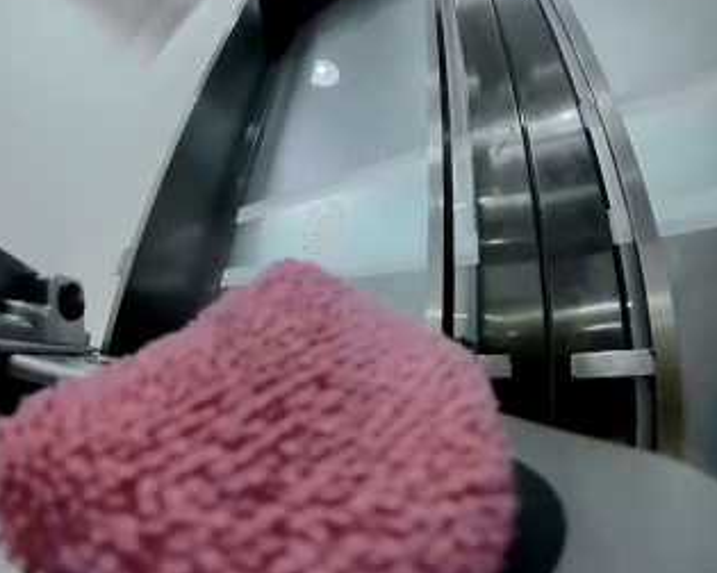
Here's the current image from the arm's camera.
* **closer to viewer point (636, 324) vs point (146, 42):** point (636, 324)
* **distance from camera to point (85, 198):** 290.5 cm
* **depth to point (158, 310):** 87.3 cm
